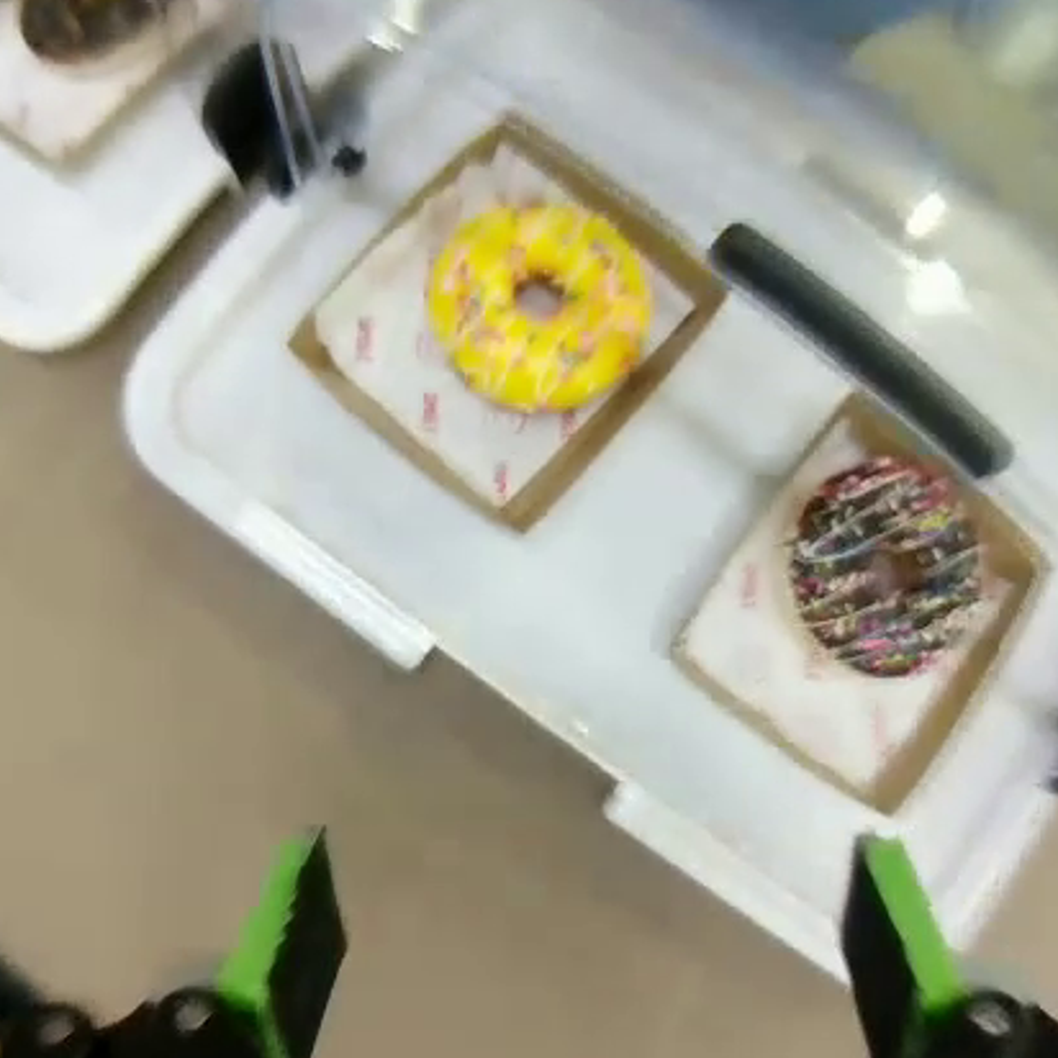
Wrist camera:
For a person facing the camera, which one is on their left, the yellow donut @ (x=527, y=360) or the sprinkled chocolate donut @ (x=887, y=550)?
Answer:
The sprinkled chocolate donut
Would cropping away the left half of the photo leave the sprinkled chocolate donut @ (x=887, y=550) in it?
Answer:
Yes
